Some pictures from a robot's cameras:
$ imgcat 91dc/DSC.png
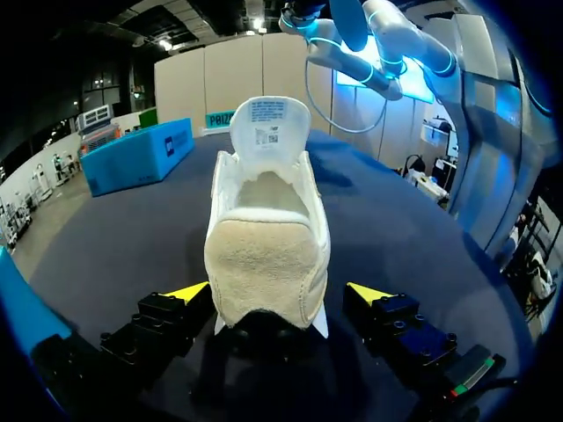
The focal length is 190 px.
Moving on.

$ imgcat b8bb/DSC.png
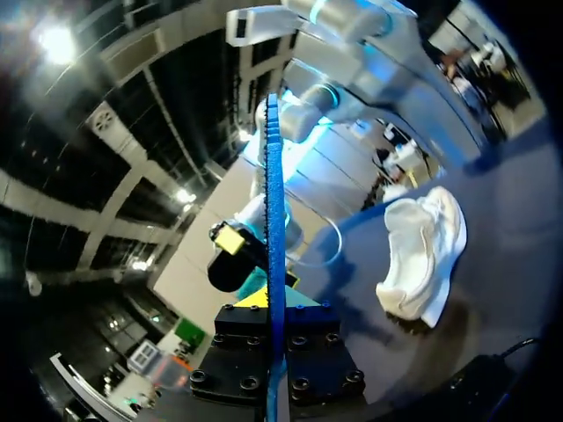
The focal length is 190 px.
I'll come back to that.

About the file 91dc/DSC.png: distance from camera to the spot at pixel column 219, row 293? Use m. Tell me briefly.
It's roughly 0.08 m from the lens.
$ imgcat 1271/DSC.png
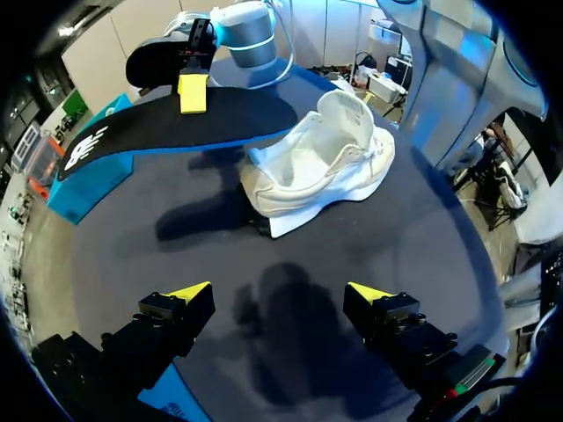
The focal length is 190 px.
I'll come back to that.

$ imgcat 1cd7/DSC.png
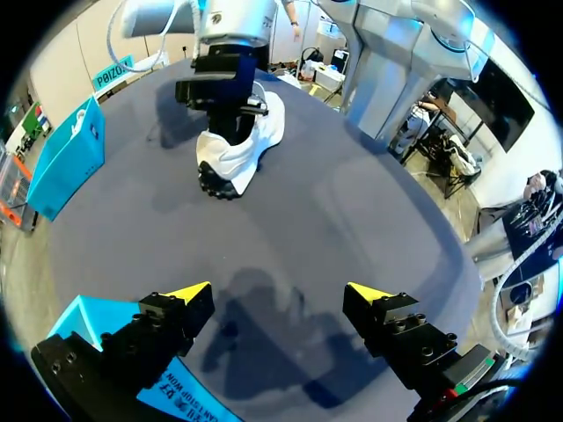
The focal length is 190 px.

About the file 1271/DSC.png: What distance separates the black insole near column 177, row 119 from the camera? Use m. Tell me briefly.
Roughly 0.11 m.
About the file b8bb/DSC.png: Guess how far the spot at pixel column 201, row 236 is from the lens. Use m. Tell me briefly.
Maybe 2.35 m.
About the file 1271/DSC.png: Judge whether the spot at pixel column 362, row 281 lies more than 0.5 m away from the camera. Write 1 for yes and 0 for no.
0
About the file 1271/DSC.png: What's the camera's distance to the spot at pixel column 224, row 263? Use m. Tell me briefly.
The spot at pixel column 224, row 263 sits about 0.25 m away.
